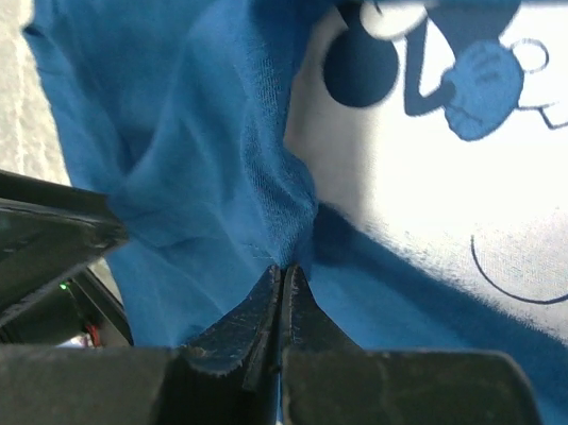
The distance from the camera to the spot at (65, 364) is 33 millimeters.
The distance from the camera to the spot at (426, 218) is 132 millimeters.
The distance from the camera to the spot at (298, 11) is 130 millimeters.
